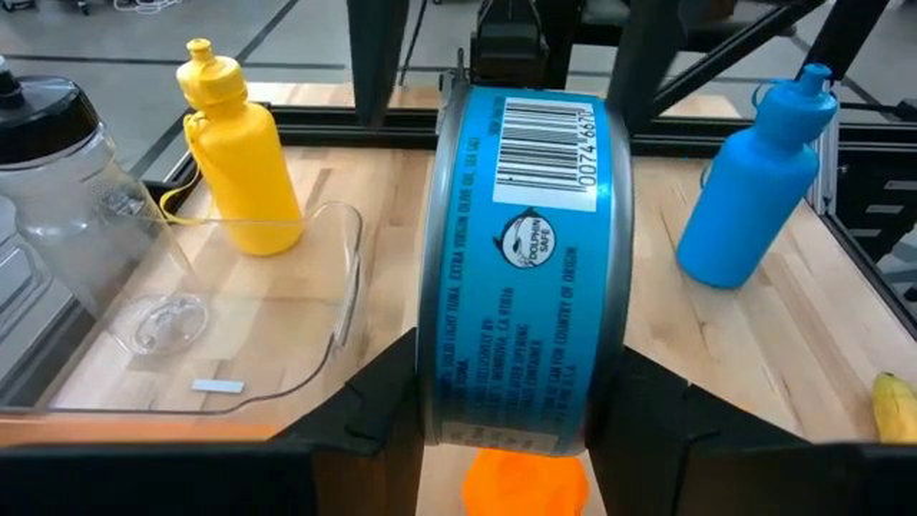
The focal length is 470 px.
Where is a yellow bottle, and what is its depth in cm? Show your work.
Location: (231, 129)
Edge pixels: (190, 42), (284, 250)
Size in the image = sqrt((284 - 190)^2 + (250 - 42)^2) = 228 px
True size ≈ 19.4 cm
Distance = focal length * true size / size in the image = 470 * 19.4 / 228 = 40.0 cm
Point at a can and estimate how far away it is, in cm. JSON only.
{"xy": [530, 208], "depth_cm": 7.5}
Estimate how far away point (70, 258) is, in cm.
29.9
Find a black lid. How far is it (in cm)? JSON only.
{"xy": [49, 119], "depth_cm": 25.1}
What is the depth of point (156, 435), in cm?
27.7
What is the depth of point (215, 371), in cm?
37.6
